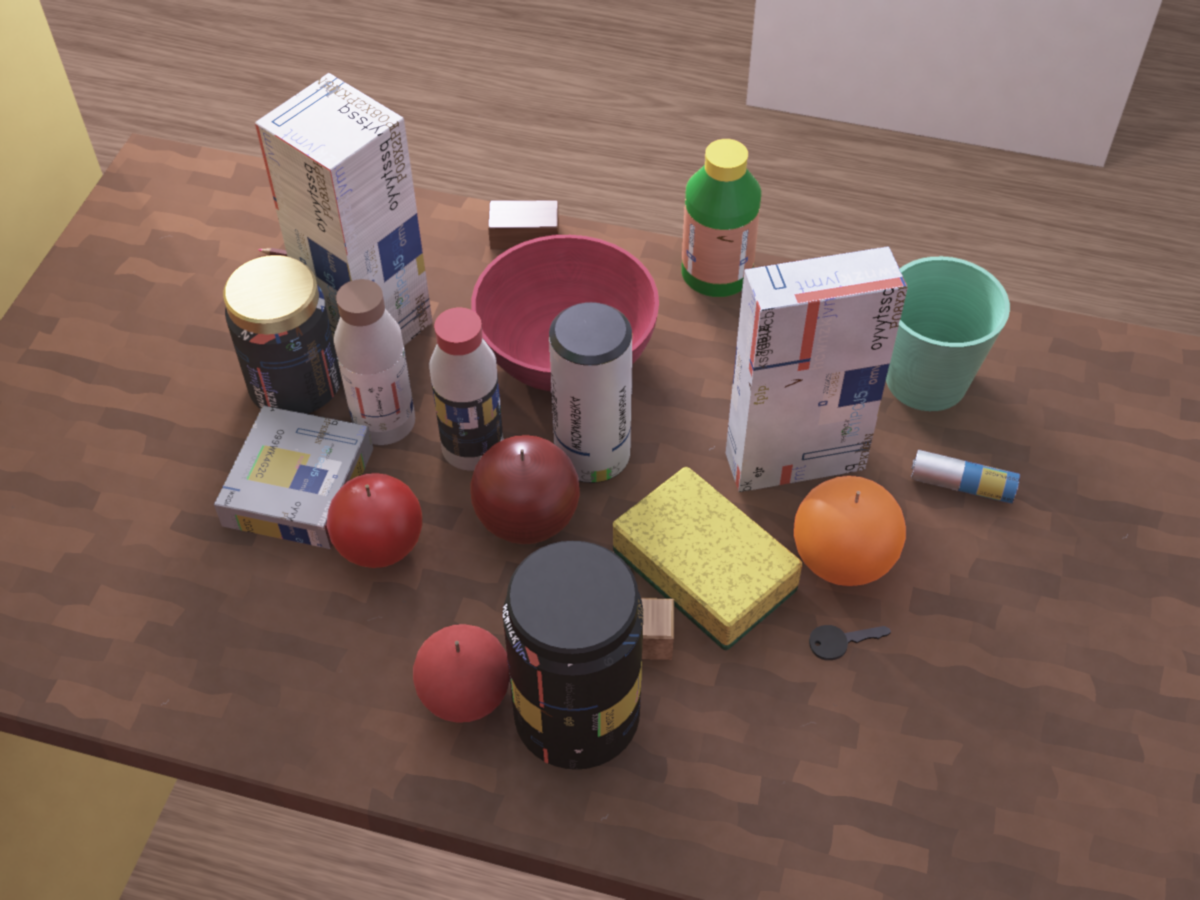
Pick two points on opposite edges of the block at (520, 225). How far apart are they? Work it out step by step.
Physical size ≈ 5.5 cm
Opposite edges: (488, 225), (558, 225)
Apparent size = 558 - 488 = 70 px
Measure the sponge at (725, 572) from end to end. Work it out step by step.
Physical size ≈ 11.2 cm
Opposite edges: (643, 499), (770, 612)
Apparent size = √((770 - 643)² + (612 - 499)²) = 170 px
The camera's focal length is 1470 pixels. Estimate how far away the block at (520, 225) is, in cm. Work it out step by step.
Depth = focal length × physical size / apparent size = 1470 × 5.5 / 70 = 115.5 cm
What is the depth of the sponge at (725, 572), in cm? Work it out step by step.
Depth = focal length × physical size / apparent size = 1470 × 11.2 / 170 = 96.8 cm
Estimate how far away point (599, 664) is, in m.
0.794
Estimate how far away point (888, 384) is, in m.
1.071
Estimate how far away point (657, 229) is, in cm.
233.6
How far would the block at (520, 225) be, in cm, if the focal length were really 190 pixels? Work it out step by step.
Depth = focal length × physical size / apparent size = 190 × 5.5 / 70 = 14.9 cm
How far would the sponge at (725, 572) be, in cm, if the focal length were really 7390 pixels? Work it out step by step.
Depth = focal length × physical size / apparent size = 7390 × 11.2 / 170 = 486.9 cm
